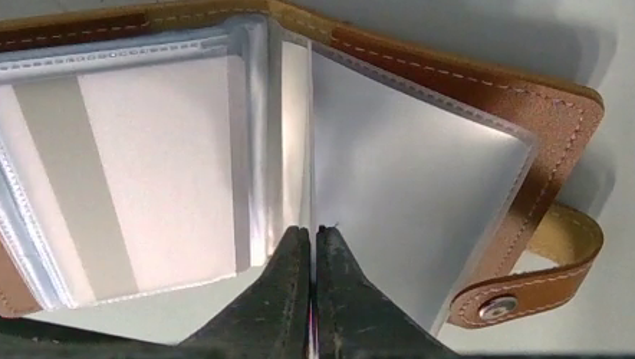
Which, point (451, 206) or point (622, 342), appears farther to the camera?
point (622, 342)

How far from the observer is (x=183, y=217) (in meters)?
0.17

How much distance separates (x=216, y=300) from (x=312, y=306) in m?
0.16

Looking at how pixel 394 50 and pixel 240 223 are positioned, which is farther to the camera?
pixel 240 223

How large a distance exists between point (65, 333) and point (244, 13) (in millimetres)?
251

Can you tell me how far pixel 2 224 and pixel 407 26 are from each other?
11.3 cm

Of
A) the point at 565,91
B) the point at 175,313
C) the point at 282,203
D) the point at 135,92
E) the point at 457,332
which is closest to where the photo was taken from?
the point at 565,91

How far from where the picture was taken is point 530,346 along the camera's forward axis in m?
0.21

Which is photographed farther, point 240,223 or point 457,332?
point 457,332

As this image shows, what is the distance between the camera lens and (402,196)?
5.51 inches

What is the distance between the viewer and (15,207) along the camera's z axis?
0.510 feet

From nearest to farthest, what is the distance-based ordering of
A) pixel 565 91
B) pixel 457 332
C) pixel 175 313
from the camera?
pixel 565 91, pixel 457 332, pixel 175 313

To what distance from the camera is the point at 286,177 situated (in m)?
0.17

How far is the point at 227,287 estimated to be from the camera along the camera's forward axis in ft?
0.80

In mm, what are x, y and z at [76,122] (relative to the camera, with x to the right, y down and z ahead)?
(-56, -13, 143)

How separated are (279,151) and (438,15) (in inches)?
2.15

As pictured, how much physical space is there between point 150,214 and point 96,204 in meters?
0.01

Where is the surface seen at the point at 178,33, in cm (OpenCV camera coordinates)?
(-3.1, -3.2, 13.7)

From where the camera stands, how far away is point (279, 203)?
17.6 centimetres

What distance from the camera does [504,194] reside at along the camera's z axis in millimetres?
133

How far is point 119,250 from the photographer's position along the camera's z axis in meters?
0.17

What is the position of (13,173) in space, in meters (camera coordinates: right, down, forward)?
(-0.073, -0.002, 0.148)
